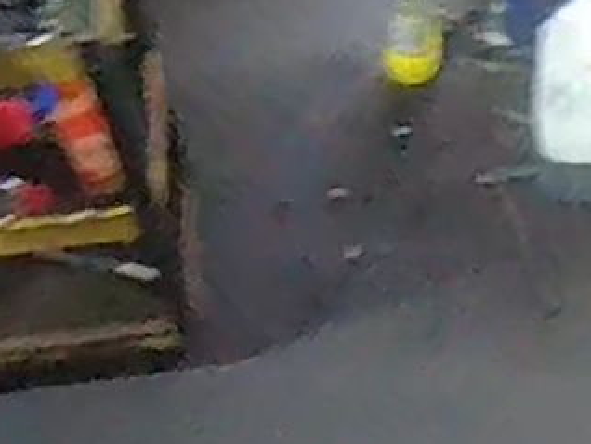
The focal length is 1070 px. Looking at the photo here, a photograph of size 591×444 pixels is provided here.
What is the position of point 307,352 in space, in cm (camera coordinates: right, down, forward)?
(2.2, 23.3, 190.4)

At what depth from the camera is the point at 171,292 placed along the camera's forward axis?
1790 mm

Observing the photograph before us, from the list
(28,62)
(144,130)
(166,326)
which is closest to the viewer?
(28,62)

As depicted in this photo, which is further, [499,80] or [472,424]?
[499,80]

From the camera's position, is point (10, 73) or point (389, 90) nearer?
point (10, 73)

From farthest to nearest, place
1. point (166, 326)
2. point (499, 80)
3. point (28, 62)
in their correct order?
1. point (499, 80)
2. point (166, 326)
3. point (28, 62)

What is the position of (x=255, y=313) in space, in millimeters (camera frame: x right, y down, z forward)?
(-72, 166, 1946)

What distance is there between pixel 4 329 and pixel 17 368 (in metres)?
0.091

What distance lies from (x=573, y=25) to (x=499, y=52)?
0.400m

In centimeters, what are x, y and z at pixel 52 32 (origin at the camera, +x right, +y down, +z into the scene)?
(-29.1, -22.7, 132.5)

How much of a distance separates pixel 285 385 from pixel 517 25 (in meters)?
0.943

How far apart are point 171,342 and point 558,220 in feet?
2.464

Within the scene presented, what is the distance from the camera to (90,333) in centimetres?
183.5

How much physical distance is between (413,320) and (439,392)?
139 millimetres

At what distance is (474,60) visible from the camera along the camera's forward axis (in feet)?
7.621

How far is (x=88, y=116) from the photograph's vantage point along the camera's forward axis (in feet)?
4.751

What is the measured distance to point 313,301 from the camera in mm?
1949

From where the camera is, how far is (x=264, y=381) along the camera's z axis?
1.894 metres

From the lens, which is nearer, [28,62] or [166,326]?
[28,62]

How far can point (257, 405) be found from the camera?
1886 millimetres

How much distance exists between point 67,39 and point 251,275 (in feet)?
2.347

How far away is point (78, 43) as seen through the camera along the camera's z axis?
1.346 meters

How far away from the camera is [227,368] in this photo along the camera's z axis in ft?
6.292
